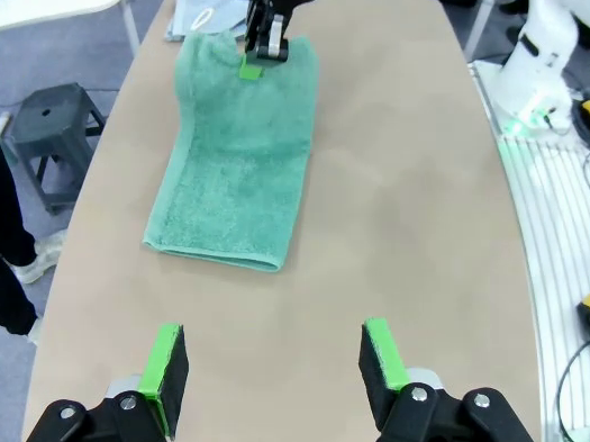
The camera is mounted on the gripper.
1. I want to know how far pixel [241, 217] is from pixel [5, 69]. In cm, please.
247.1 cm
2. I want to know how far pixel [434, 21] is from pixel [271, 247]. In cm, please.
60.5 cm
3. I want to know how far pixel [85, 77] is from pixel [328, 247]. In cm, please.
201.0 cm
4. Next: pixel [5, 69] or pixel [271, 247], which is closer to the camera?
pixel [271, 247]
